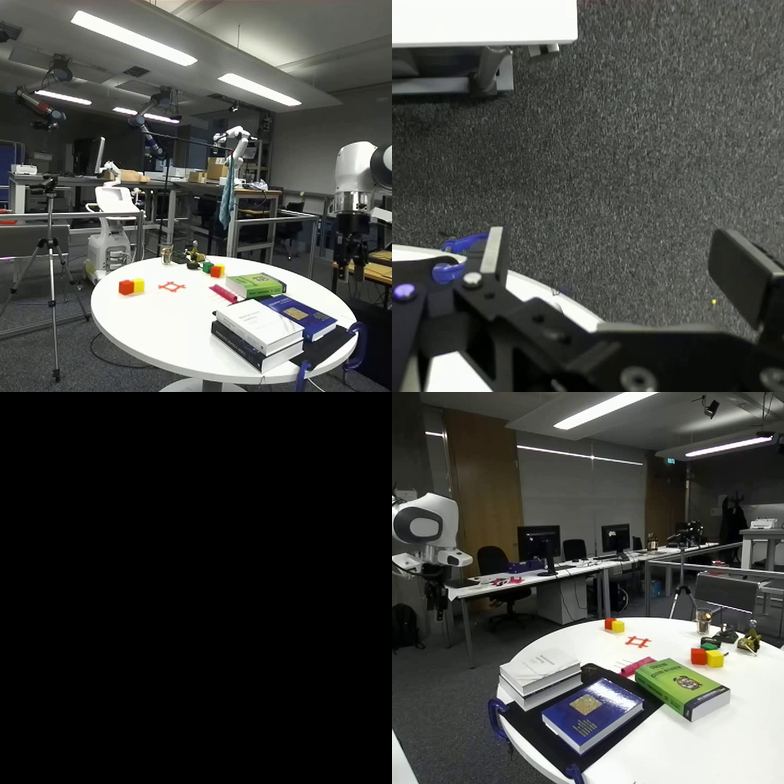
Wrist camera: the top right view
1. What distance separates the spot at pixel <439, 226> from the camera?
About 1.24 m.
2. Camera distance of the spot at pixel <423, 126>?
About 1.18 m.
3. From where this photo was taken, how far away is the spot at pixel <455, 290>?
About 0.11 m.
